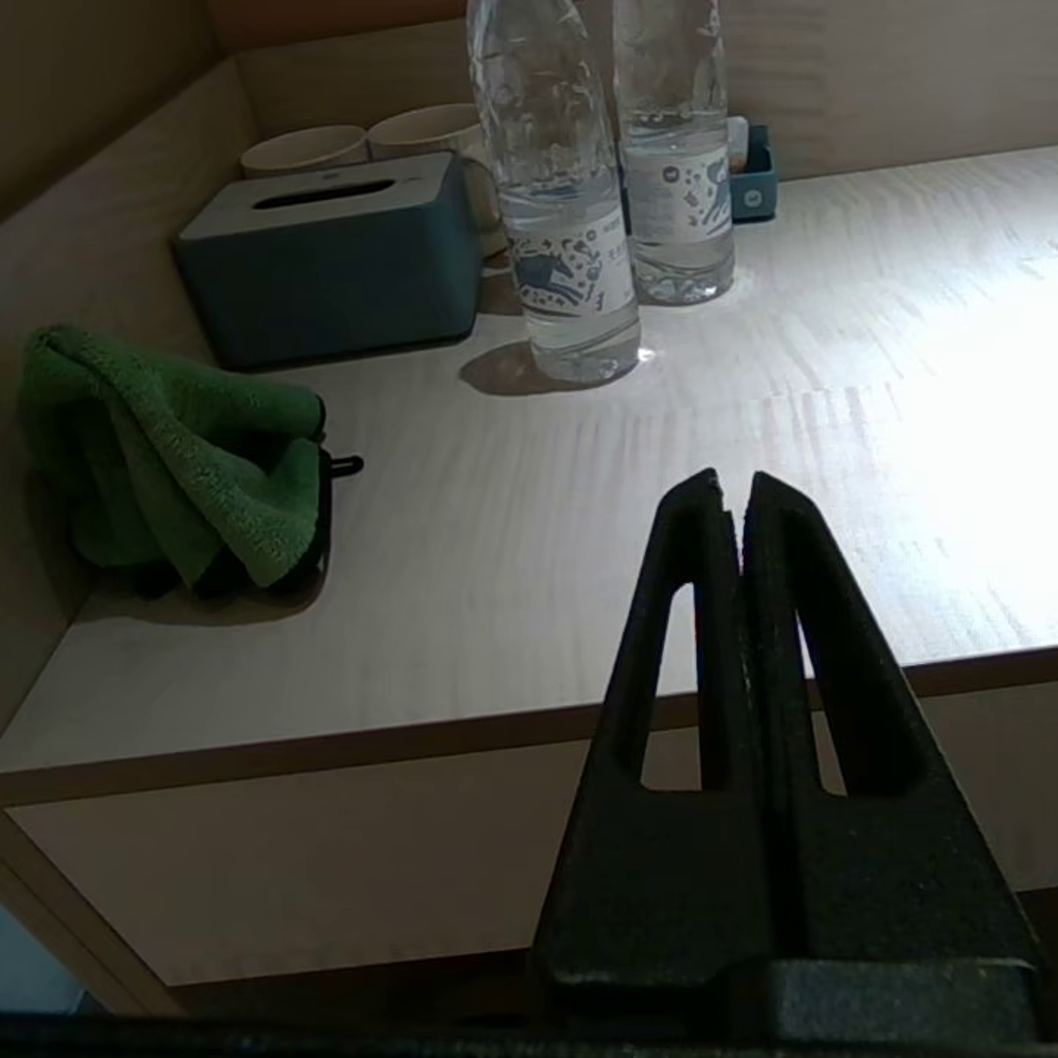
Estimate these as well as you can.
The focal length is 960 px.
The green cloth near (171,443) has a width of 12.8 cm.
